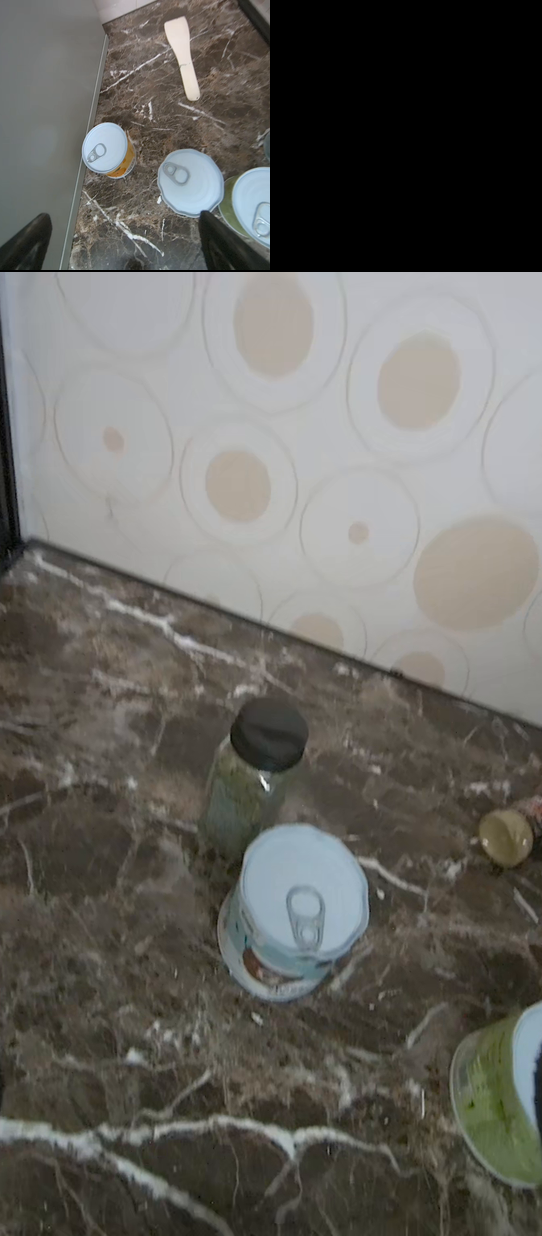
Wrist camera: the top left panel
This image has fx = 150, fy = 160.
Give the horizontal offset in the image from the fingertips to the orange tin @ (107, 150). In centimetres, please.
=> left by 2.4
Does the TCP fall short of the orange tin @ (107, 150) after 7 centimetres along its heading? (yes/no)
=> yes
